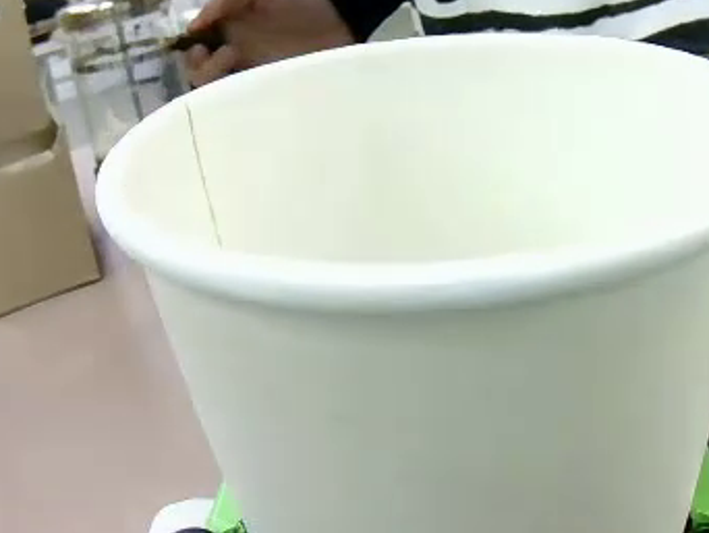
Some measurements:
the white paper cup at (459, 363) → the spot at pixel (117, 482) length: 27.1 cm
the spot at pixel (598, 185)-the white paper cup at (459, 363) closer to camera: The white paper cup at (459, 363)
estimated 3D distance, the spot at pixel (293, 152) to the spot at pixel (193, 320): 5.6 cm
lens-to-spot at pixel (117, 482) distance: 29.7 cm
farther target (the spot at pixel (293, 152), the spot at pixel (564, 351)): The spot at pixel (293, 152)
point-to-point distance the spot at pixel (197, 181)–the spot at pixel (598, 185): 6.3 cm
